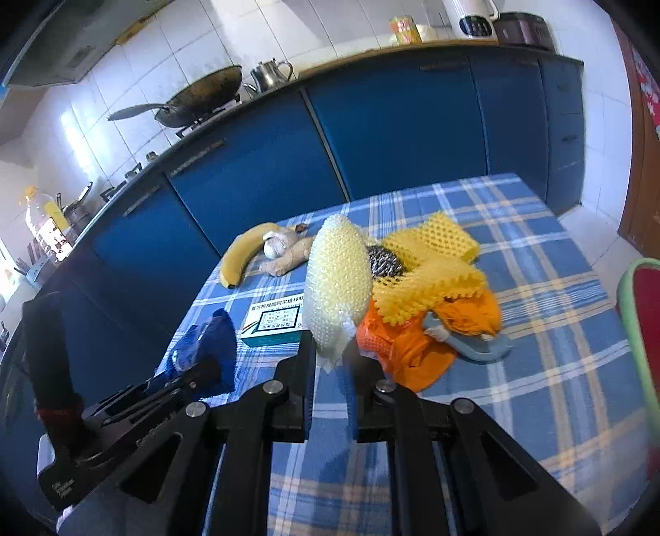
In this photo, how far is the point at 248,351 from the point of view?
0.263m

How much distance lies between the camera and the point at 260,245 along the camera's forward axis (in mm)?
417

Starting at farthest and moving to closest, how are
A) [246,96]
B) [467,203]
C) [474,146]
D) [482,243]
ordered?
[246,96], [474,146], [467,203], [482,243]

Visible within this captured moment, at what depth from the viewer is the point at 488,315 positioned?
0.164 metres

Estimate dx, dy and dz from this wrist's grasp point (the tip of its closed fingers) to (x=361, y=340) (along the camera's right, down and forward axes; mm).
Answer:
(26, 18, 69)

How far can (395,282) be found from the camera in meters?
0.202

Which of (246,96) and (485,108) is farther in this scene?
(246,96)

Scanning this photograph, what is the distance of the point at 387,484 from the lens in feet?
0.401

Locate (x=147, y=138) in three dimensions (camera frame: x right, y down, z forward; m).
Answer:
(-0.806, -0.601, 0.795)

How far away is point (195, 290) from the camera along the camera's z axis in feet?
2.318

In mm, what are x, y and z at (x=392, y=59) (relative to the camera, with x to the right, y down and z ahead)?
(150, -503, 422)

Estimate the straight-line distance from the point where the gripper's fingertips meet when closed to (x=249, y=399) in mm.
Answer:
65

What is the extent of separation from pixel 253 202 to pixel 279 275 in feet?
1.091

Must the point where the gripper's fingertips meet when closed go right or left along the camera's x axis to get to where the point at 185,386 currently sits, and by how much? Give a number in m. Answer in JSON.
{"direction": "left", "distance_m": 0.099}

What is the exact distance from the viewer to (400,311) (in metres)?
0.172

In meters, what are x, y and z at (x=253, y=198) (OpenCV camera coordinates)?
(-0.184, -0.184, 0.587)

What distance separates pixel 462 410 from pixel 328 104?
59.7cm

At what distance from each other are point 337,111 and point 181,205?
44.6 cm

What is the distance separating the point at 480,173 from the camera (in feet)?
2.116

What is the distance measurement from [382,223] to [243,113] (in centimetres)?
40.9

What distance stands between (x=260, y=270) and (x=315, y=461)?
26.0 centimetres

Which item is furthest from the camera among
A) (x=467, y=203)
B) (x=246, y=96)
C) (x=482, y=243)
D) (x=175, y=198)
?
(x=246, y=96)

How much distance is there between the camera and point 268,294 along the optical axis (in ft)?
1.062

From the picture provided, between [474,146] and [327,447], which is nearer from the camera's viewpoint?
[327,447]

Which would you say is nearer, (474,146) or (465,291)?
(465,291)

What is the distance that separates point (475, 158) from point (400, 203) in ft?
1.570

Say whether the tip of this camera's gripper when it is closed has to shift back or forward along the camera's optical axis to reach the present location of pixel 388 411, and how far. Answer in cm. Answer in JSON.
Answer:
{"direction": "back", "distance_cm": 6.0}
